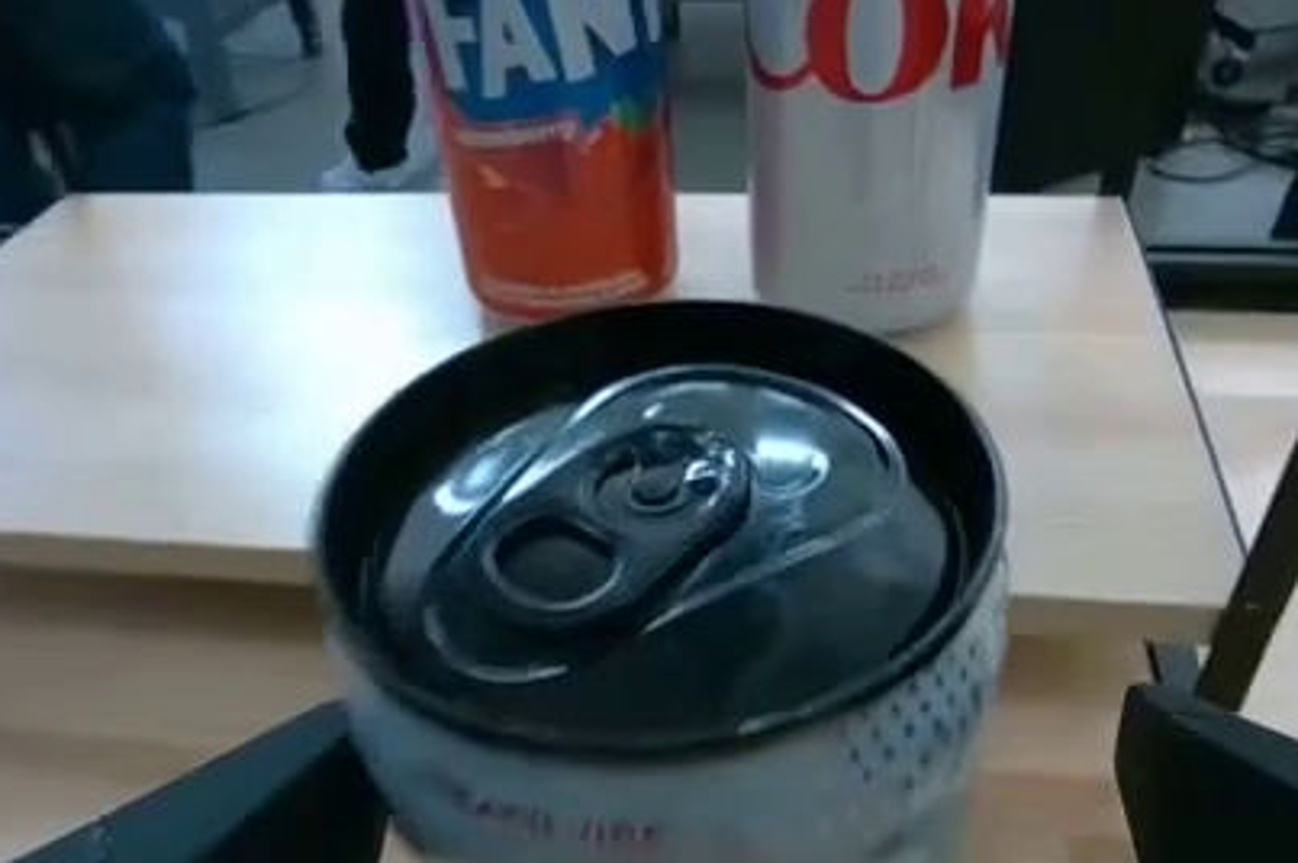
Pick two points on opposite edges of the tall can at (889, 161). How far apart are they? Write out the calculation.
Actual span ~ 6.1 cm
Edges: (752, 161), (990, 161)
Apparent span = 990 - 752 = 238 px
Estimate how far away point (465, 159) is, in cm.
27.7
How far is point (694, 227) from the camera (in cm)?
36.1
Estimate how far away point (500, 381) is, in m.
0.107
